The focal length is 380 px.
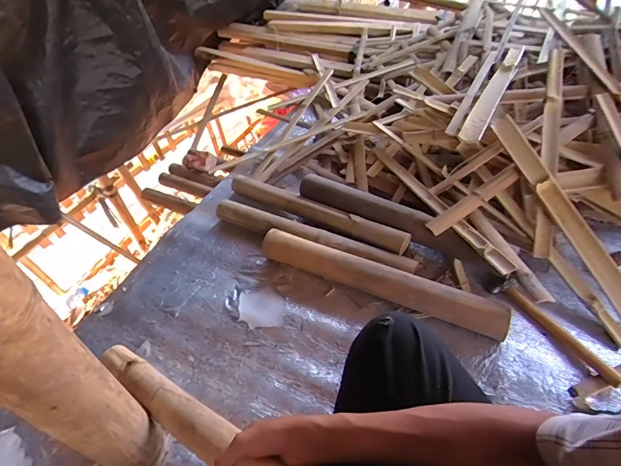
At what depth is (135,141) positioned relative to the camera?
1.314m

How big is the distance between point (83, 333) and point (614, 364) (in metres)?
1.023

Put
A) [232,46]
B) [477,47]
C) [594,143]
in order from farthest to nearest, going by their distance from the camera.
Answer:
[232,46], [477,47], [594,143]

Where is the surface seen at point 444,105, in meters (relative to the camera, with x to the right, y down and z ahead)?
(0.344, -0.326, 0.975)

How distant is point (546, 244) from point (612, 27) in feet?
2.525

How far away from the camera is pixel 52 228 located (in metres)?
1.253

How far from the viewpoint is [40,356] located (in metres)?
0.343

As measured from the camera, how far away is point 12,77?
94.4cm

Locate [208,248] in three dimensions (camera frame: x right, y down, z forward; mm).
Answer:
(-253, 39, 937)

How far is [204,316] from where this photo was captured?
800 millimetres

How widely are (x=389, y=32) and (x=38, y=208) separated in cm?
130.2

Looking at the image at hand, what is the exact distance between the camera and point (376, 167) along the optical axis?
3.407 feet

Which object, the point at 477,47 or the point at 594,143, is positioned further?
the point at 477,47

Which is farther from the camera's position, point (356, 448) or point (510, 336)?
point (510, 336)

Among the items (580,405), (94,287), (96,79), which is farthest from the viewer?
(94,287)

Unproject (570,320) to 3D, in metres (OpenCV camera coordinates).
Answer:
(0.513, 0.172, 0.750)

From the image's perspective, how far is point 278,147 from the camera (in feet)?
3.880

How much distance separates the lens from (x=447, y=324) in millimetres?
744

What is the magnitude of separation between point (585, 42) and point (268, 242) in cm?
105.4

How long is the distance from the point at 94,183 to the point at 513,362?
55.20 inches

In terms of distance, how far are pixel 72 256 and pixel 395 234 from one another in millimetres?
1327

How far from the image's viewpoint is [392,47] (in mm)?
1361

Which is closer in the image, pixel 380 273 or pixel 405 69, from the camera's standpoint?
pixel 380 273
